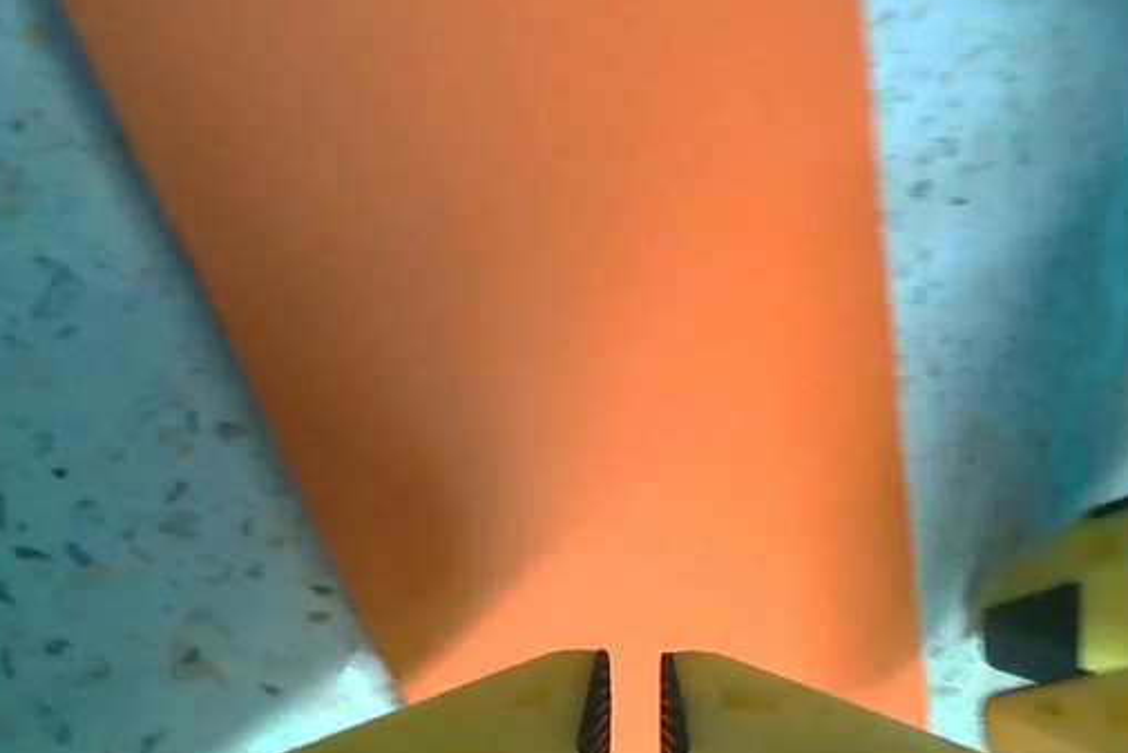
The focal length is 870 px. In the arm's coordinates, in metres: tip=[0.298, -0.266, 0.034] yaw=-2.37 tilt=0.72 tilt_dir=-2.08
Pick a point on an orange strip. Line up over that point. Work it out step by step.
Orange strip: at (496, 117)
Spot straight below the gripper: (514, 602)
Offset right in the image ~ 0.000 m
Offset up in the image ~ 0.059 m
Image right, in the arm's axes = (cos(yaw), sin(yaw)) = (cos(-2.37), sin(-2.37)) = (-0.717, -0.697)
Image up, in the arm's axes = (-sin(yaw), cos(yaw)) = (0.697, -0.717)
Move = offset right * image right + offset up * image up = 0.000 * (-0.717, -0.697) + 0.059 * (0.697, -0.717) = (0.041, -0.042) m
Target = tip + move = (0.298, -0.266) + (0.041, -0.042) = (0.339, -0.308) m
Length of the move = sqrt(0.041**2 + (-0.042)**2) = 0.059 m
Lined up already (within 0.02 m)? 0.059 >= 0.02, so no
